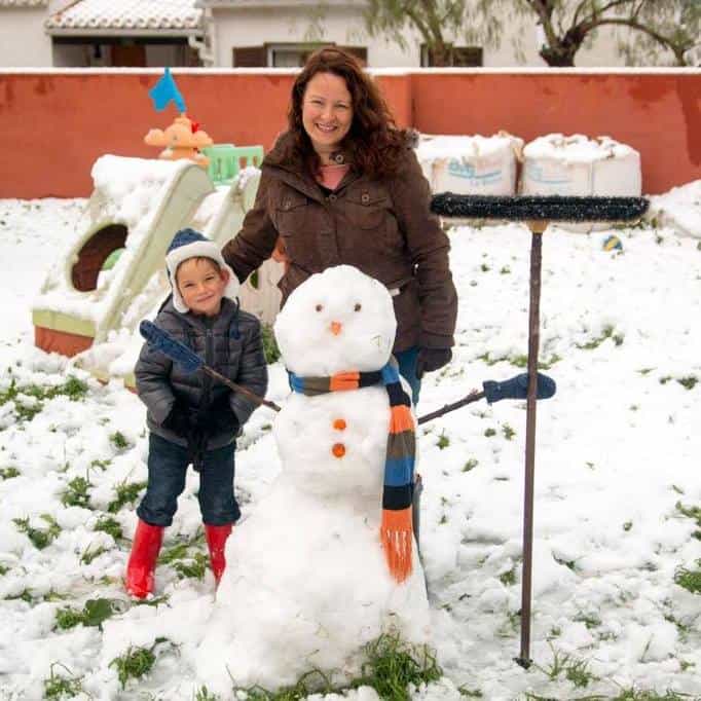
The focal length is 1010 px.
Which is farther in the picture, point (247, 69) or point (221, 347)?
point (247, 69)

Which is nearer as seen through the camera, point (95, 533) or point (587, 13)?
point (95, 533)

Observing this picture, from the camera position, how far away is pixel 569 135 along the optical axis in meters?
11.2

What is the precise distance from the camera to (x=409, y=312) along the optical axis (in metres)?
3.00

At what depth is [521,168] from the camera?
10484 millimetres

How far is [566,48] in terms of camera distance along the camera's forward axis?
15320 mm

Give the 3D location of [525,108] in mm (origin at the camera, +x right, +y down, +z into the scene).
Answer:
(1979, -2734, 11398)

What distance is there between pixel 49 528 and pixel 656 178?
28.8 feet

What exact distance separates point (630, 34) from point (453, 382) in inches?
522

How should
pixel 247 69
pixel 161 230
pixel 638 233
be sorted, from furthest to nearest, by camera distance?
pixel 247 69 > pixel 638 233 > pixel 161 230

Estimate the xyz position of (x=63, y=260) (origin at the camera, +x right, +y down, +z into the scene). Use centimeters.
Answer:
(-179, -56, 627)

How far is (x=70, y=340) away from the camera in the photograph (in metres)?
6.00

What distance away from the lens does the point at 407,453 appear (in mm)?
2650

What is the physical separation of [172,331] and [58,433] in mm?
1846

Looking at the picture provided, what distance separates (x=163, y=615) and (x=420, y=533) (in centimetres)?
104

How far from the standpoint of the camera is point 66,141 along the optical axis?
12.7 meters

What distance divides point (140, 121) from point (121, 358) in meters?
7.62

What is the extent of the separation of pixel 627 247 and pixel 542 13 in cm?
798

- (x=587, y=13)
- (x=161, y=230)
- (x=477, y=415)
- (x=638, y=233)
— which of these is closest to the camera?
(x=477, y=415)

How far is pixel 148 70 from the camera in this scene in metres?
12.5

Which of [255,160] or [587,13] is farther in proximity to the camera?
[587,13]

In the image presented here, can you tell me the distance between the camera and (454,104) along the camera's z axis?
38.2ft

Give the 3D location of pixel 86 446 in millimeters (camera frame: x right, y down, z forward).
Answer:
(-1212, 442, 4641)
